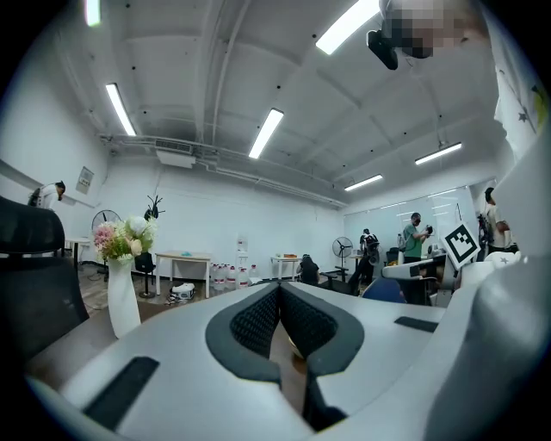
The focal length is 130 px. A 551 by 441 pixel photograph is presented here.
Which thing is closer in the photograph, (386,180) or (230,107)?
(230,107)

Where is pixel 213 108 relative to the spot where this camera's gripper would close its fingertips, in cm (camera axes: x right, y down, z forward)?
(-123.6, -220.5, 183.1)

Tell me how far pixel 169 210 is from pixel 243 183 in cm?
201.8

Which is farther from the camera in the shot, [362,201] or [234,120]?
[362,201]

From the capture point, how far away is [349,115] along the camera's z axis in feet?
6.88

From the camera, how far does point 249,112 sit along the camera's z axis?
7.083 feet

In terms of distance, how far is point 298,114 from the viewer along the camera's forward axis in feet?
7.48

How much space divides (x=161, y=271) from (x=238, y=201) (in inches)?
99.71

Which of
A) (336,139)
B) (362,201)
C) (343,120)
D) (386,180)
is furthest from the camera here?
(362,201)

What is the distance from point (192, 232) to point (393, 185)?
595.9 centimetres

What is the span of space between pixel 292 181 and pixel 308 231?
172.6 cm

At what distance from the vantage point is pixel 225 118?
2226mm

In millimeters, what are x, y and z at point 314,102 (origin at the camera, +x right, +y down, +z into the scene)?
(744, -2253, 1948)

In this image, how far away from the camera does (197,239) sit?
8.946 feet

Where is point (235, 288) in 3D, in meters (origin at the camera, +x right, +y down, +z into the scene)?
(-0.881, 1.507, 2.568)

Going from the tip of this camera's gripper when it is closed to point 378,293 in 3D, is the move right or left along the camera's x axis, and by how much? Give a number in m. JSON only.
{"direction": "right", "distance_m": 0.790}

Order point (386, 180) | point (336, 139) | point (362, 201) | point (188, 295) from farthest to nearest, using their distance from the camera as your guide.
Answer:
point (362, 201)
point (386, 180)
point (336, 139)
point (188, 295)

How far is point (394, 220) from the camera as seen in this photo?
3177 millimetres

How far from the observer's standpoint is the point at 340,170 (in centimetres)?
406.4

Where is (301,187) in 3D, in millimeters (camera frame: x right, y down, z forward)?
(867, -1066, 4263)

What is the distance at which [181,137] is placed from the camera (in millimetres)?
2385

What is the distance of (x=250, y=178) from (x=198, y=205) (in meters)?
1.45

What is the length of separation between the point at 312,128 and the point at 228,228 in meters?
3.15

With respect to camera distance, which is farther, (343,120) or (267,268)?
(267,268)

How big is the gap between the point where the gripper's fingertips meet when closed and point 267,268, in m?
3.41

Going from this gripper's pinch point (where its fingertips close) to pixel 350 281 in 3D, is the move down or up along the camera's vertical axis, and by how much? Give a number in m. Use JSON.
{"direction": "down", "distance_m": 0.767}

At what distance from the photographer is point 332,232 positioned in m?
4.68
